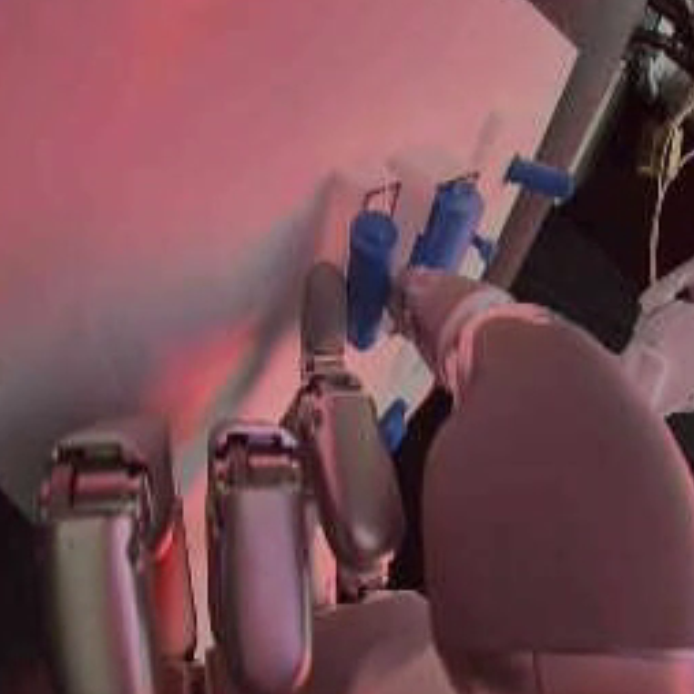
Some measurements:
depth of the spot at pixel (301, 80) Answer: I'd estimate 8.3 centimeters.
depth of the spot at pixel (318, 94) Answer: I'd estimate 9.0 centimeters.
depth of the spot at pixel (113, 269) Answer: I'd estimate 7.0 centimeters.
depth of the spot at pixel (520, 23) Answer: I'd estimate 14.5 centimeters.
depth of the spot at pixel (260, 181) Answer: I'd estimate 9.1 centimeters.
